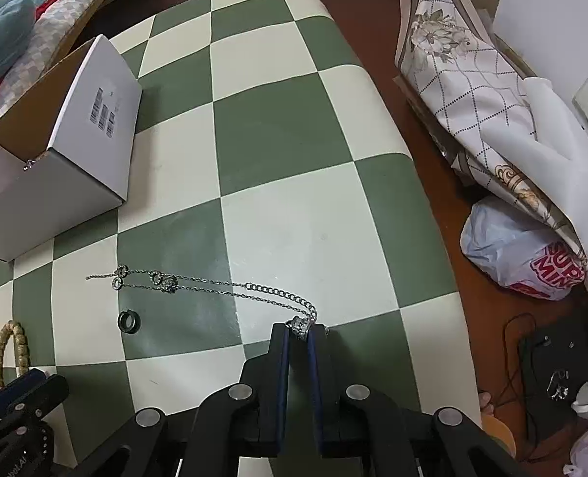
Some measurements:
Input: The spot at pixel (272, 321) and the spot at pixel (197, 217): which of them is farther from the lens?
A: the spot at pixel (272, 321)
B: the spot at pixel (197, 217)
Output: B
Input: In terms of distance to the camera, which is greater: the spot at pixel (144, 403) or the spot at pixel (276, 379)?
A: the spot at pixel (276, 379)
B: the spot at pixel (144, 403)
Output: B
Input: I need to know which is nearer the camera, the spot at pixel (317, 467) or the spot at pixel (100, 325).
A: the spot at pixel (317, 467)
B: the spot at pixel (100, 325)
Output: A
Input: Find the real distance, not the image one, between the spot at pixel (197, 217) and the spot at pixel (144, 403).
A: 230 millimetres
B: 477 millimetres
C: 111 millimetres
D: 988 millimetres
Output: C
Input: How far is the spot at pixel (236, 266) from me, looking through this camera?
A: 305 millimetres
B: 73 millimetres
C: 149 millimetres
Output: C
